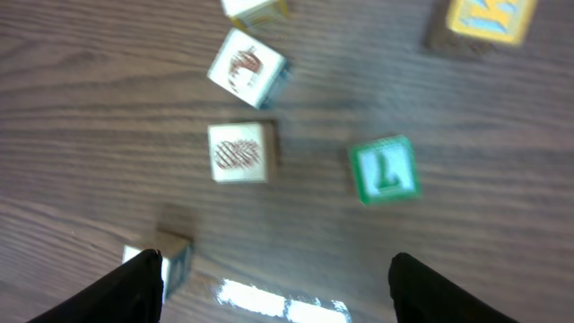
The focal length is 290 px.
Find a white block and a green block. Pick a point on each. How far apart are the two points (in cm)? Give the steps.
White block: pixel (242, 147), depth ~ 15.4 cm
Green block: pixel (383, 165), depth ~ 14.1 cm
Difference across the image ~ 7.1 cm
Depth difference = 15.4 - 14.1 = 1.3 cm
Distance = sqrt(difference across the image**2 + depth difference**2) = sqrt(7.1**2 + 1.3**2) = 7.2 cm
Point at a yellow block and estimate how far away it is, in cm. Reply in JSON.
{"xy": [493, 21], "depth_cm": 12.6}
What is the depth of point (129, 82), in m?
0.194
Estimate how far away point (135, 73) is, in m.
0.193
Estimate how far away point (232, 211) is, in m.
0.192
